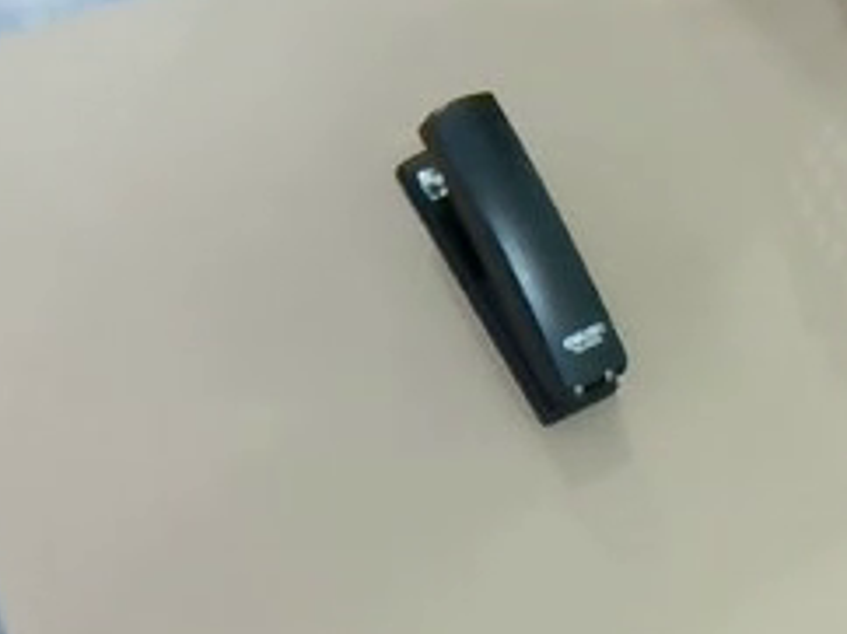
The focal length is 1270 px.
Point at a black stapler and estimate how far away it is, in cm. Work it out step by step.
Pixel: (516, 260)
Opposite edges: (430, 112), (600, 402)
Apparent size = √((600 - 430)² + (402 - 112)²) = 336 px
Physical size ≈ 12.0 cm
Depth = focal length · physical size / apparent size = 1270 · 12.0 / 336 = 45.4 cm
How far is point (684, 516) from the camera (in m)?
0.469
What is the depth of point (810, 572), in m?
0.471
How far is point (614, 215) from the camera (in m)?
0.502
